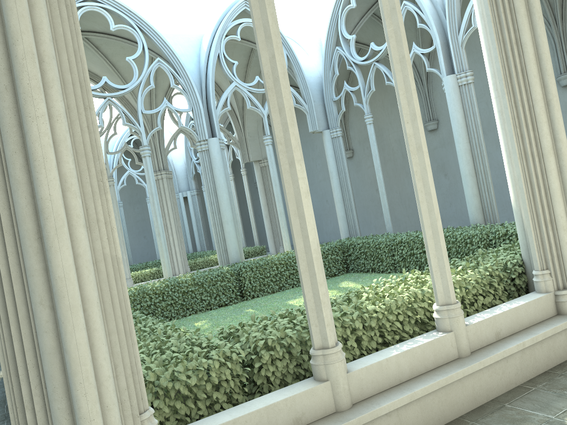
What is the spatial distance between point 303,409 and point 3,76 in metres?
2.72

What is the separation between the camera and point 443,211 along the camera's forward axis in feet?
54.3

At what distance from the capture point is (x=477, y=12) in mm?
5258

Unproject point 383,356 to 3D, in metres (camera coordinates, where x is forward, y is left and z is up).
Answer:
(3.79, -0.78, -1.11)

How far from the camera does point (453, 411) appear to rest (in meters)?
3.81

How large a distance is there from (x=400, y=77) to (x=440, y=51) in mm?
7025

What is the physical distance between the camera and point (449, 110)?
33.6ft

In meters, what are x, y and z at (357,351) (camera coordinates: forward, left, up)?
(4.09, -0.62, -1.16)

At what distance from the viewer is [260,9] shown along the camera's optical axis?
3.57 meters

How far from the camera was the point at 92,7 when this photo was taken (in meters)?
11.3

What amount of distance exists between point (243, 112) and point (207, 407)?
15.1 m

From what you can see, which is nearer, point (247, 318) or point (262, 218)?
point (247, 318)

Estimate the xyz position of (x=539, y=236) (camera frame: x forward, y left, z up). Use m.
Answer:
(4.88, -2.54, -0.23)

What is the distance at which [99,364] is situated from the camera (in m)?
2.63

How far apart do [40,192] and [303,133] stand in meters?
21.1

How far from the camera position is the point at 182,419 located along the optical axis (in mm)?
3449

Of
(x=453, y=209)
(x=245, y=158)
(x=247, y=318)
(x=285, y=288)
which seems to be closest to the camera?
(x=247, y=318)

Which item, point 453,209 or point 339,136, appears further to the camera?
point 453,209

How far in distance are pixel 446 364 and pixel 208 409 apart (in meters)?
1.94

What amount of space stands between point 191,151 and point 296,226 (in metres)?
21.8

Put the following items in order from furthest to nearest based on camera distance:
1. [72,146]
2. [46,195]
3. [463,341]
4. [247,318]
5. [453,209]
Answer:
[453,209]
[247,318]
[463,341]
[72,146]
[46,195]

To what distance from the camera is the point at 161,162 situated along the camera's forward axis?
53.4 ft
